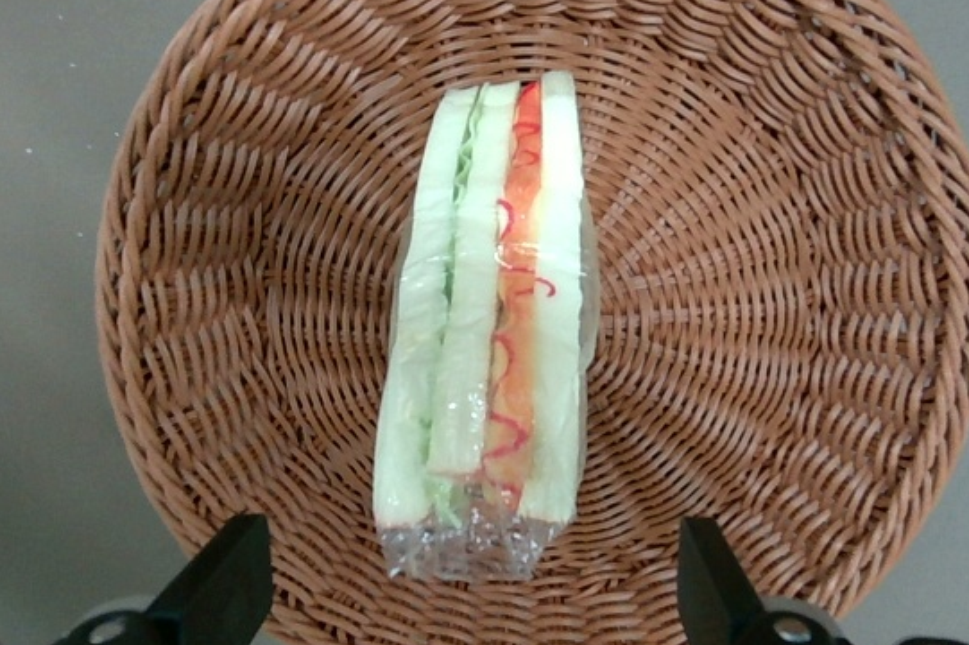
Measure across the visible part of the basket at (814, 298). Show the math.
Physical span ≈ 29.1 cm
Opposite edges: (140, 479), (940, 87)
Span in pixels = sqrt((940 - 140)^2 + (479 - 87)^2) = 891 px
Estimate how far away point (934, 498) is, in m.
0.232
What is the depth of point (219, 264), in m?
0.254
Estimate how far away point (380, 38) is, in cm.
24.1
